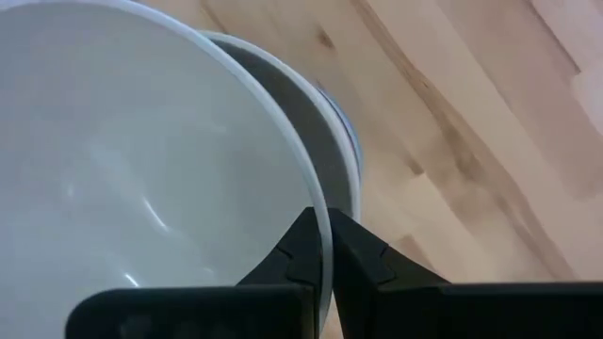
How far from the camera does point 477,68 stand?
0.858 ft

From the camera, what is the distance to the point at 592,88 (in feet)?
0.81

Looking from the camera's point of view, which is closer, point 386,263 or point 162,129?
point 386,263

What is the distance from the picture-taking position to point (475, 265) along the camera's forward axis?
0.964ft

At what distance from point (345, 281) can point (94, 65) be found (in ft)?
0.38

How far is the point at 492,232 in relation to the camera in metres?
0.28

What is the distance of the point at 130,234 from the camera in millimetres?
141

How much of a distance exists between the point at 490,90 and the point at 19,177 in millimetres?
322

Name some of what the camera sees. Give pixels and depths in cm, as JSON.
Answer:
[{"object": "white top bowl", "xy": [142, 169], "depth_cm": 13.5}]

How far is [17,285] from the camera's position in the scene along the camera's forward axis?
13.1 cm

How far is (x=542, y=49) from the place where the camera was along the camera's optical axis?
0.819 ft

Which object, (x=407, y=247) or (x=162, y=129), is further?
(x=407, y=247)

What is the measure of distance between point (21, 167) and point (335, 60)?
0.24m

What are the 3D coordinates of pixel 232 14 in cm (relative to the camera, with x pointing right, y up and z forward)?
(-6.5, 14.9, 29.3)

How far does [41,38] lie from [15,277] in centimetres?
10.2

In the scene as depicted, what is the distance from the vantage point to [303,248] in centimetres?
7.3

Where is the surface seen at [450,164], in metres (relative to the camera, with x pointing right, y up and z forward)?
(0.139, 0.004, 0.281)

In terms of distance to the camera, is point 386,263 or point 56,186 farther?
point 56,186
